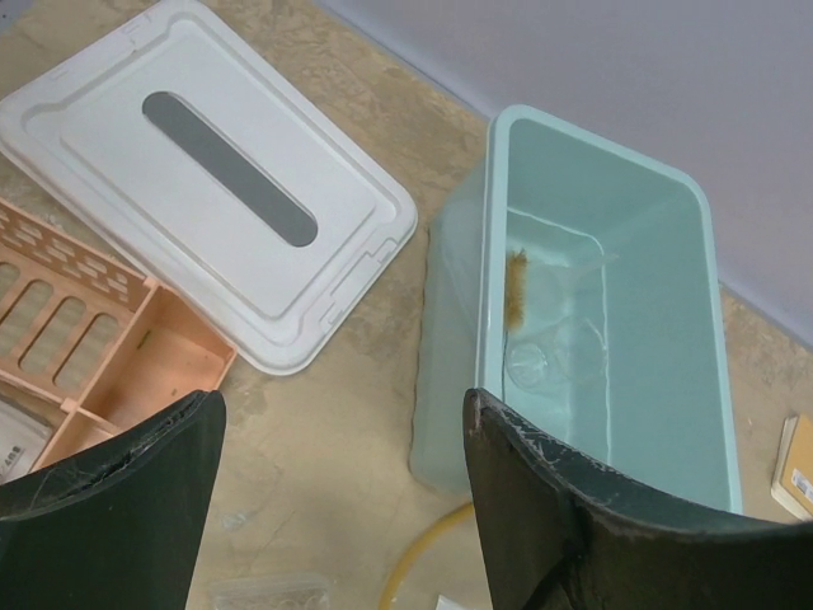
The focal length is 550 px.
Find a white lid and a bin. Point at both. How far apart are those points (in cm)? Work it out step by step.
White lid: at (161, 132), depth ≈ 42.4 cm
Bin: at (565, 200), depth ≈ 48.6 cm
Difference across the image ≈ 34.0 cm
Depth difference = 48.6 − 42.4 = 6.2 cm
Total distance = √(difference across the image² + depth difference²) = √(34.0² + 6.2²) = 34.6 cm
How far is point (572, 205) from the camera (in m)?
0.49
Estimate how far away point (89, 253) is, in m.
0.32
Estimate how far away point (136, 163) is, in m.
0.41
